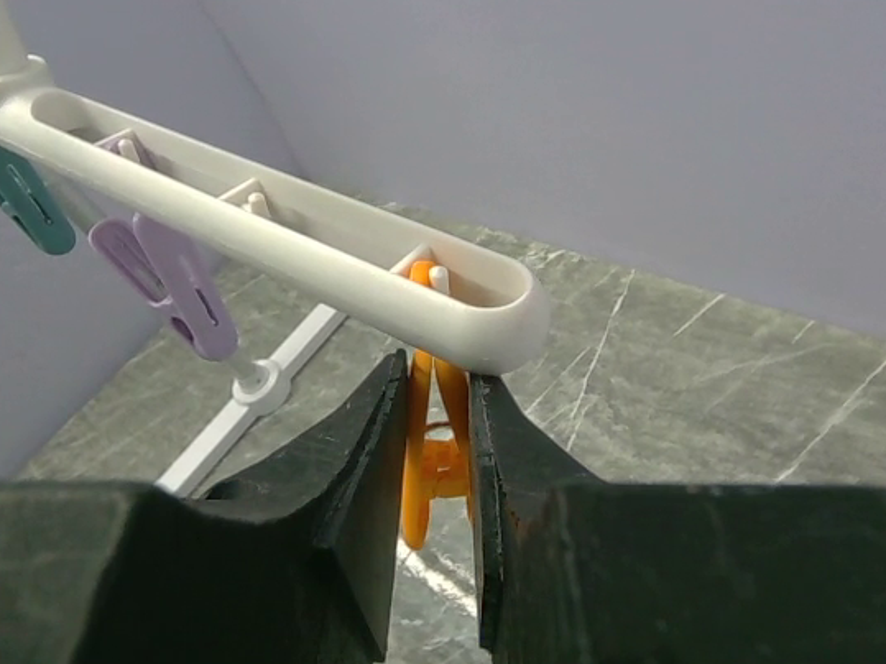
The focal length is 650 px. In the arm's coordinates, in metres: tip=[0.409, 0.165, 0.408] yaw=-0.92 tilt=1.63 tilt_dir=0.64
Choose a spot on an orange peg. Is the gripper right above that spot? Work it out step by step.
Orange peg: at (436, 475)
Going straight down, the gripper lands at: (438, 370)
Error right in the image ≈ -0.004 m
Error up in the image ≈ -0.021 m
Image right, in the arm's axes = (cos(yaw), sin(yaw)) = (cos(-0.92), sin(-0.92)) = (0.606, -0.796)
Image up, in the arm's axes = (-sin(yaw), cos(yaw)) = (0.796, 0.606)
Move = error right * image right + error up * image up = -0.004 * (0.606, -0.796) + (-0.021) * (0.796, 0.606) = (-0.019, -0.010) m
Goal = tip + move = (0.409, 0.165) + (-0.019, -0.010) = (0.390, 0.155) m
Length of the move = sqrt((-0.019)^2 + (-0.010)^2) = 0.021 m
Lined up (within 0.02 m)? 0.021 >= 0.02, so no
